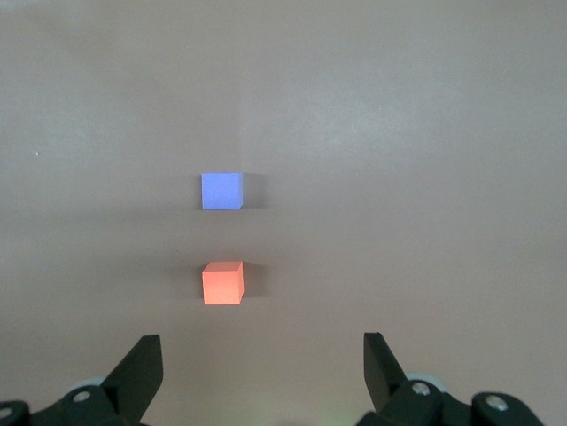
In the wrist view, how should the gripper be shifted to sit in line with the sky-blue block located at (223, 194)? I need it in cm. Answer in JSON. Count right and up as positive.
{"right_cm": -8.7, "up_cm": 4.5}

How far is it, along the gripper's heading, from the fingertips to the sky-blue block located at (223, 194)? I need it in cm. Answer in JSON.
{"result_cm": 41.0}

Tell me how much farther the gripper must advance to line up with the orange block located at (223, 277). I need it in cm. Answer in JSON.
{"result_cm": 42.0}

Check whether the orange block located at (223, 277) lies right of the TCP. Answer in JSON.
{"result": false}

